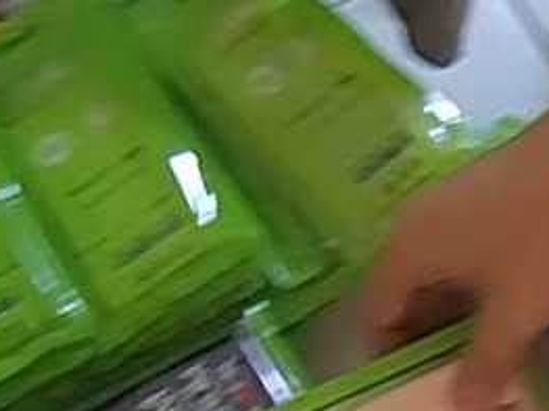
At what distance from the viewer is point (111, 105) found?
73.0cm

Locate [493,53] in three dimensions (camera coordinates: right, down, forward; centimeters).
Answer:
(23.2, -16.2, 136.1)

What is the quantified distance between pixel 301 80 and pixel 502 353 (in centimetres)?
33.1

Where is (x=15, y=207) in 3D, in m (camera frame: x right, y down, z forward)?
(-0.143, 0.001, 0.694)

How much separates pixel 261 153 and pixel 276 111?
29 mm

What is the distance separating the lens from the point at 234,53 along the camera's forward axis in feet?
2.468

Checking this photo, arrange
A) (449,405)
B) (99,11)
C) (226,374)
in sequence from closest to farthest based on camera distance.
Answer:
(449,405) → (226,374) → (99,11)

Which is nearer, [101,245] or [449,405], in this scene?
[449,405]

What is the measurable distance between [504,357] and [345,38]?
0.357 m

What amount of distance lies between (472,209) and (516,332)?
0.148ft

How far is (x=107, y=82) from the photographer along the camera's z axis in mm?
738

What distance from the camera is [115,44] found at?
2.457ft

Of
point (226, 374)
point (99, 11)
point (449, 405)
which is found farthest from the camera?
point (99, 11)

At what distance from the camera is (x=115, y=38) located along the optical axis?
0.750m

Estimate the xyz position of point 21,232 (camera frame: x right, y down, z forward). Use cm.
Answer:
(-13.8, 1.5, 68.8)

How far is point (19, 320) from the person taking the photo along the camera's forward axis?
65.5 cm

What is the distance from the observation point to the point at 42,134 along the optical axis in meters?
0.723

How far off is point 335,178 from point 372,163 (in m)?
0.023

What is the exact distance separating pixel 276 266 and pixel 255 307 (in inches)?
1.27

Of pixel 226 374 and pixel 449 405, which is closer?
pixel 449 405

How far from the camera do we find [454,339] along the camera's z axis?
1.553ft

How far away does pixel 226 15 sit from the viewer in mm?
766
